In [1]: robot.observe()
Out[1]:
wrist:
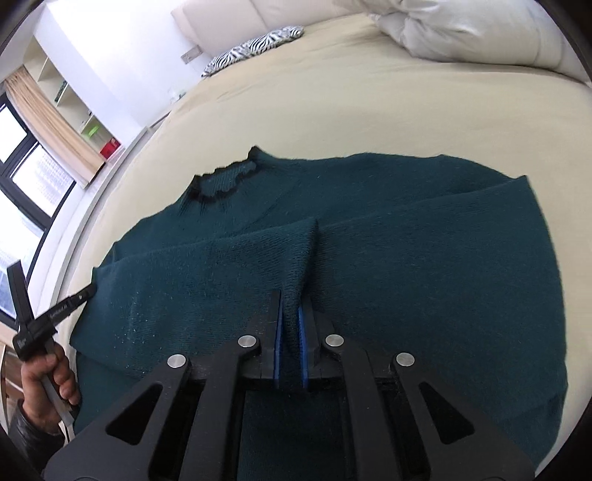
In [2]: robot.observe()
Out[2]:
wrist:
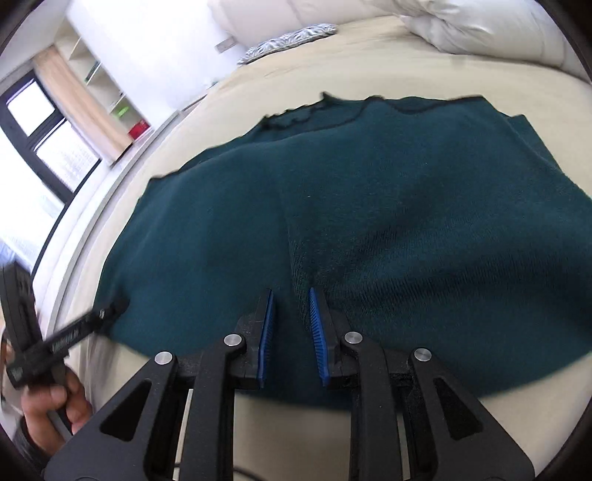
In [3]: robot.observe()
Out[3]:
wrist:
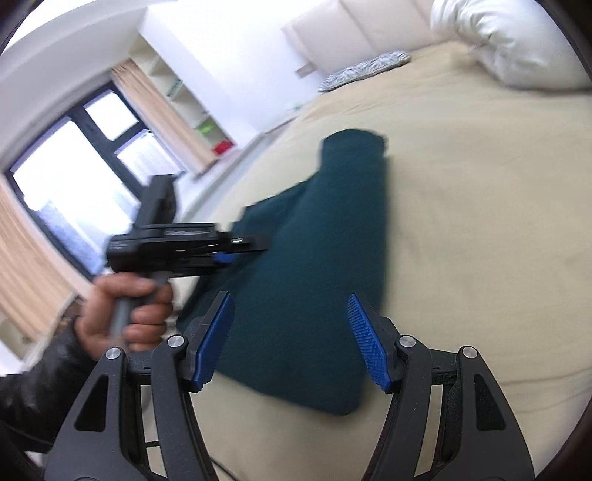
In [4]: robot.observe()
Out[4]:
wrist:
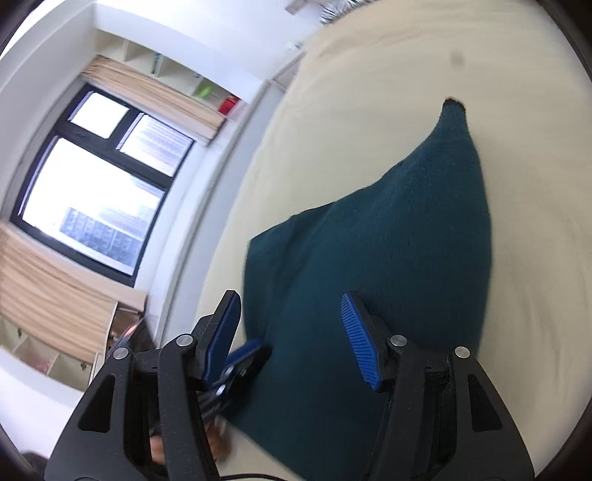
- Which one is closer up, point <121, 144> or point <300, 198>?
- point <300, 198>
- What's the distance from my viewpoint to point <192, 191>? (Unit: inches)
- 63.4 inches
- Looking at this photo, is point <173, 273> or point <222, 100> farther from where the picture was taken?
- point <222, 100>
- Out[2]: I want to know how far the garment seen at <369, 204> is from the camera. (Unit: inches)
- 4.7 inches
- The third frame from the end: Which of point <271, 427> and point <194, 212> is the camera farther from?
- point <194, 212>
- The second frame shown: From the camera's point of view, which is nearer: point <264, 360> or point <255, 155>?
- point <264, 360>
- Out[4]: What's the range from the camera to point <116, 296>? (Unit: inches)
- 56.0 inches
